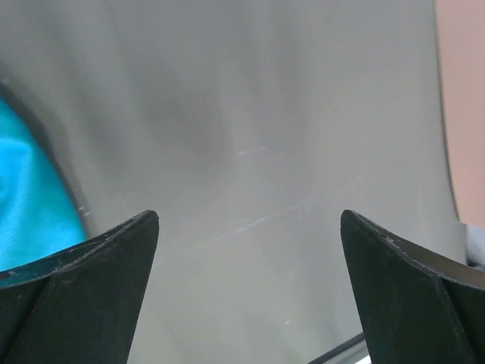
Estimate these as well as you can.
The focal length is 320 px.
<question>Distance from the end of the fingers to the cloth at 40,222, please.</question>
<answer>approximately 5.3 in</answer>
